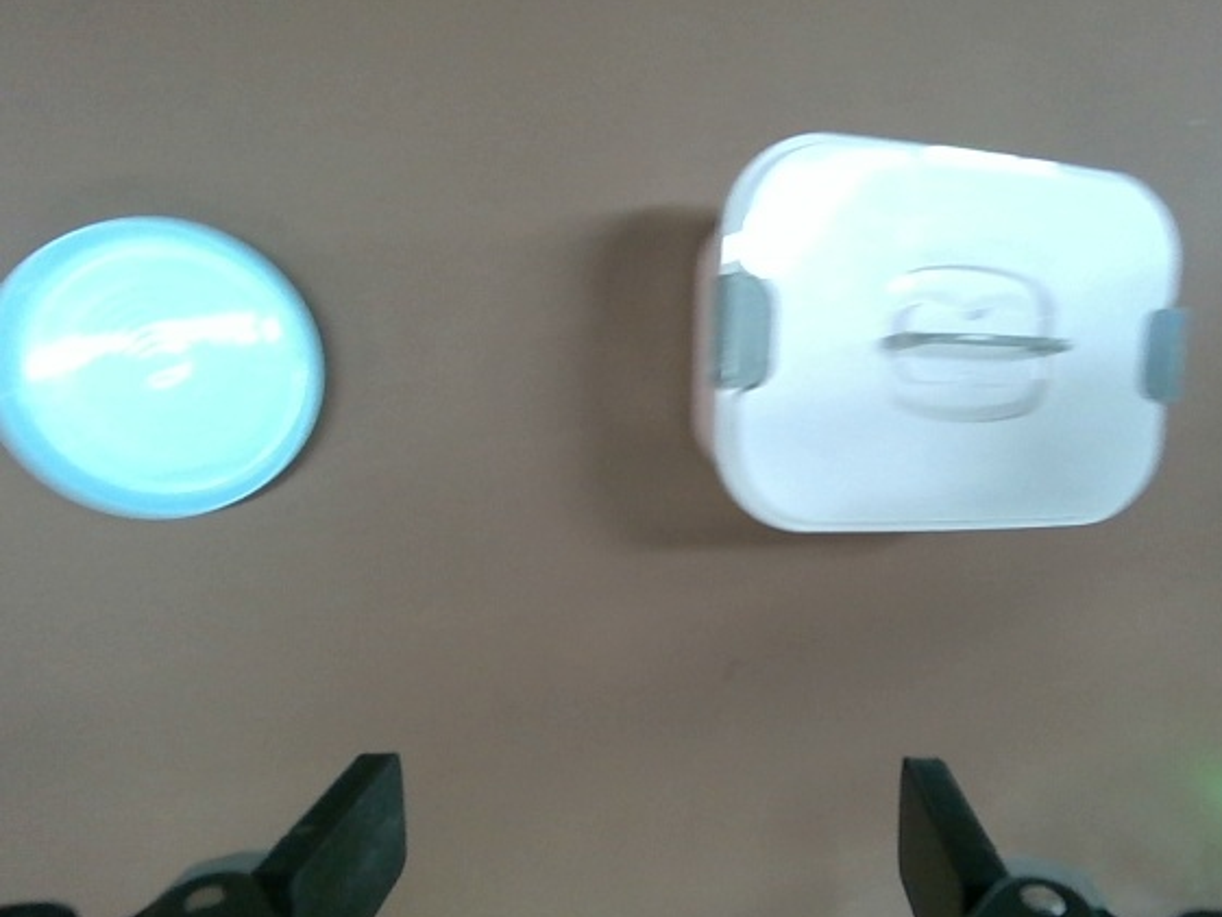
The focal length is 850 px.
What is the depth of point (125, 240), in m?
0.516
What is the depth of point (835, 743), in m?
0.724
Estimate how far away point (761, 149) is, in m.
0.638
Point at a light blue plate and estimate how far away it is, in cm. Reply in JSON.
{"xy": [162, 360], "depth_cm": 53.4}
